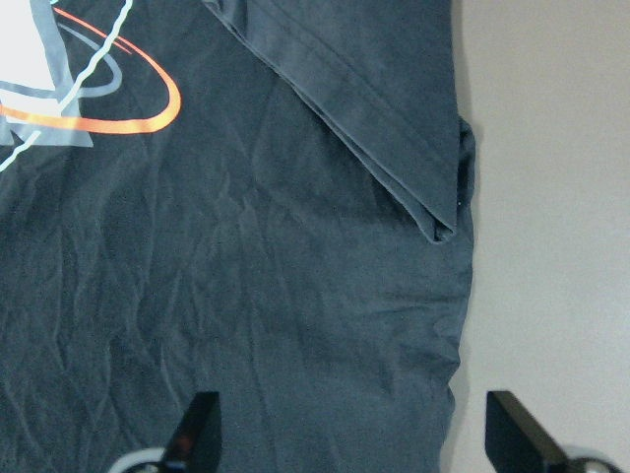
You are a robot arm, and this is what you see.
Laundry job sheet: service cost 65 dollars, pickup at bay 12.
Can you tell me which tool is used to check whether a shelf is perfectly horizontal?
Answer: A spirit level
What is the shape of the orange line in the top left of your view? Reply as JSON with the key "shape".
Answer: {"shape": "curved loop"}
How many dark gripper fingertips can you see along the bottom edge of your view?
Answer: Two
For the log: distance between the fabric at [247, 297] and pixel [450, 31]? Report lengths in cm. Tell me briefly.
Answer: I get 17.5 centimetres.
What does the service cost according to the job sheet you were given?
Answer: 65 dollars
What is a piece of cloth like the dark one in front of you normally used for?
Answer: Cloth like this is normally used for making clothes or covering things.
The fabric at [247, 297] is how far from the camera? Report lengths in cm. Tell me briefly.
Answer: I'd estimate 24.8 centimetres.
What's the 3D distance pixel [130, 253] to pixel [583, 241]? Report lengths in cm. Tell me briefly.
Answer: Somewhere around 24.1 centimetres.
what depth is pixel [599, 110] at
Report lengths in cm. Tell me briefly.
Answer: It's roughly 23.1 centimetres from the lens.
